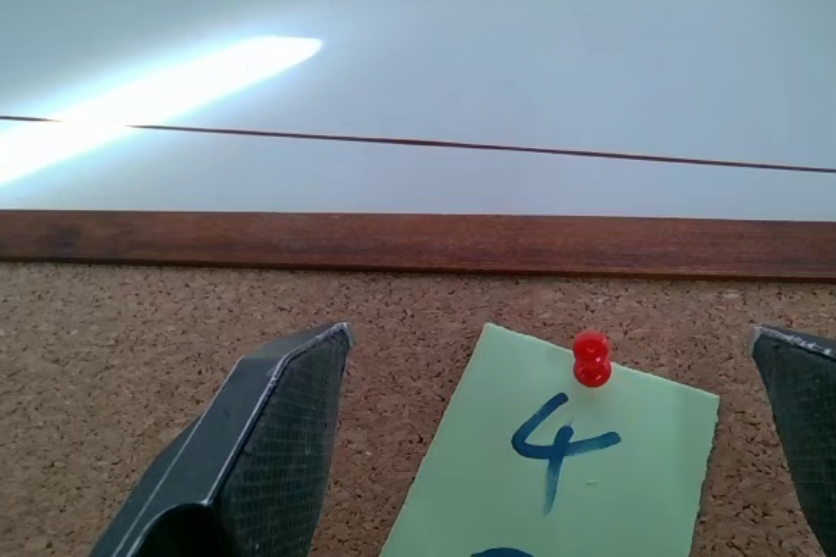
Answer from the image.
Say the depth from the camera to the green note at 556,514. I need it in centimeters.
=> Its depth is about 10.9 cm.
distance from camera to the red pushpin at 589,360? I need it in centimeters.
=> 12.3 cm from the camera.
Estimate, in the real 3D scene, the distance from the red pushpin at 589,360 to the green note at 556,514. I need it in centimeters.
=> About 3.3 cm, straight-line.
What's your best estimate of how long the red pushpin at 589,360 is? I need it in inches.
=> It's 0.5 in long.
